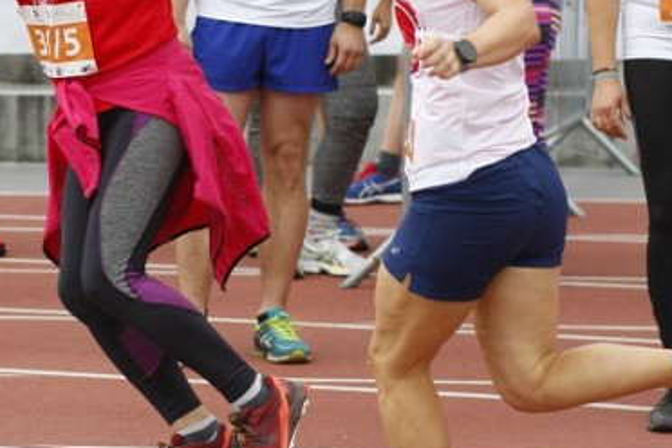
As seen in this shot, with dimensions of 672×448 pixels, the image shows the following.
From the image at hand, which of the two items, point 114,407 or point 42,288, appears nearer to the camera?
point 114,407

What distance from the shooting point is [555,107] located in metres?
11.8

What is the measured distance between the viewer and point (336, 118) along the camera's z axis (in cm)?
1018

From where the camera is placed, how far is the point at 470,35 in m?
5.03

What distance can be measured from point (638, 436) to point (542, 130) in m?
2.31

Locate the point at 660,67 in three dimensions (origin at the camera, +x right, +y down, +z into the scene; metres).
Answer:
(0.93, -0.45, 7.15)

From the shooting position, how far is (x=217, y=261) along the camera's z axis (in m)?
6.27

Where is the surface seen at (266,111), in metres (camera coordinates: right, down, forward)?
(-0.23, -0.38, 8.30)

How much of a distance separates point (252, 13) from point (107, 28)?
2.09 metres

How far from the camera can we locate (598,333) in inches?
349

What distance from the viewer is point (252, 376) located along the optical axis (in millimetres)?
6161

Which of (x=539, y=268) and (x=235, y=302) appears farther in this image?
(x=235, y=302)

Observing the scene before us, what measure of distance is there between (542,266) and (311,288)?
14.6 feet

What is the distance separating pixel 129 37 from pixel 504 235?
4.47 feet

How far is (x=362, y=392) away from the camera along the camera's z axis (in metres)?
7.75

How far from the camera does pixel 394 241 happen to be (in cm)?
544

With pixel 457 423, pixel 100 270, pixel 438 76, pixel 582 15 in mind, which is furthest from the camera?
pixel 582 15

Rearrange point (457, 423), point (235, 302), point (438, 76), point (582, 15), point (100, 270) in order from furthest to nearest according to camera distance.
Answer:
1. point (582, 15)
2. point (235, 302)
3. point (457, 423)
4. point (100, 270)
5. point (438, 76)

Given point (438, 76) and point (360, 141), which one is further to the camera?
point (360, 141)

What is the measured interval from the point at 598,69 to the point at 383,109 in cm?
592

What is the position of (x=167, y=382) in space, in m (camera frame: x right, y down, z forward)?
(-0.42, 0.40, 6.22)

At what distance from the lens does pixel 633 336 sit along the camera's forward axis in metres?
8.81

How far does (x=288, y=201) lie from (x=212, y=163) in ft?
7.16
